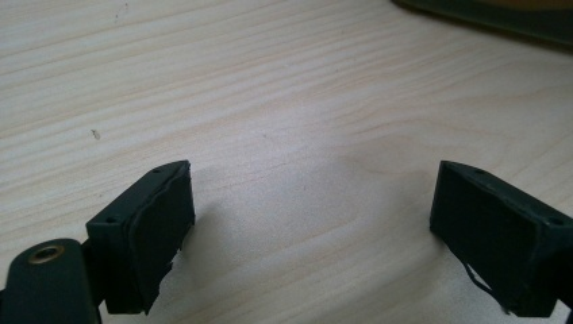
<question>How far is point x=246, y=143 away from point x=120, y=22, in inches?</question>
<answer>4.3 in.</answer>
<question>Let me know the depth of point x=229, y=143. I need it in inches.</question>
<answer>4.7 in.</answer>
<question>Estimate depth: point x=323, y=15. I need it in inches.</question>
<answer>6.1 in.</answer>
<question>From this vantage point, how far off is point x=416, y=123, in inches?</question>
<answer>4.7 in.</answer>
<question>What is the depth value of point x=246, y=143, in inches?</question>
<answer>4.7 in.</answer>
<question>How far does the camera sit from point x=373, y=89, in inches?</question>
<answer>5.1 in.</answer>
